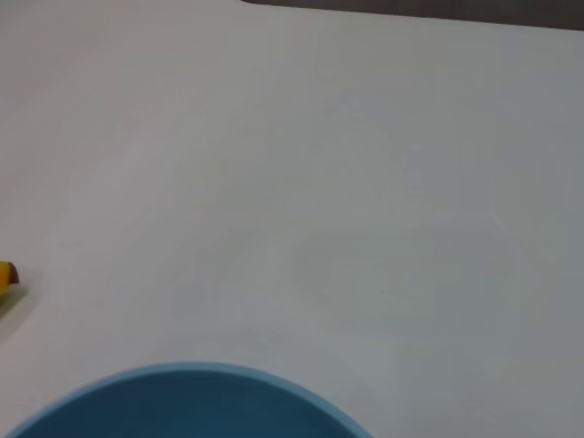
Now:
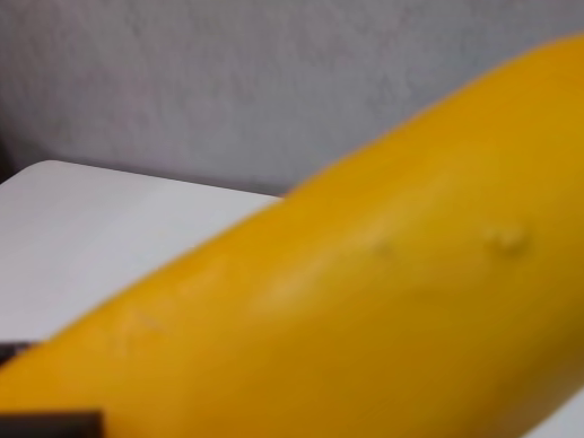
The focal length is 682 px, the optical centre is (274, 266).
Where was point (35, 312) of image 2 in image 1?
out of view
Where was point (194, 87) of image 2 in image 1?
out of view
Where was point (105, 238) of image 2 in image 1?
out of view
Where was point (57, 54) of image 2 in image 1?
out of view
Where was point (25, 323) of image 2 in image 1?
out of view
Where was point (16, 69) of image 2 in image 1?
out of view
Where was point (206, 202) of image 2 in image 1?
out of view
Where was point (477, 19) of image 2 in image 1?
out of view
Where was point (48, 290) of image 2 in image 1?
out of view
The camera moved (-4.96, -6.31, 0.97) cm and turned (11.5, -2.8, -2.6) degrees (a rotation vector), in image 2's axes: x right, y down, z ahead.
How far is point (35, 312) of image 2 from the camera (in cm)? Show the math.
Match in image 1: out of view, so can't triangulate
Depth ~ 56.6 cm
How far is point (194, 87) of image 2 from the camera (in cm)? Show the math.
Match in image 1: out of view, so can't triangulate
Depth ~ 61.8 cm
